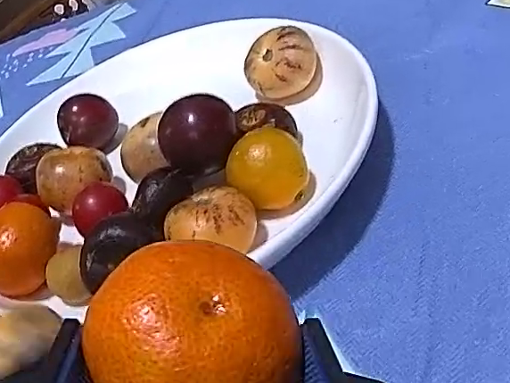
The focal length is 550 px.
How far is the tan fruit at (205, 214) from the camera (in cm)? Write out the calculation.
True span ≈ 3.6 cm
Edge pixels: (172, 208), (256, 223)
Span in pixels = sqrt((256 - 172)^2 + (223 - 208)^2) = 85 px
Distance = focal length * true span / span in pixels = 550 * 3.6 / 85 = 23.3 cm
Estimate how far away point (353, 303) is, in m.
0.214
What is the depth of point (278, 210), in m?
0.256
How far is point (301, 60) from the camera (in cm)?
30.4
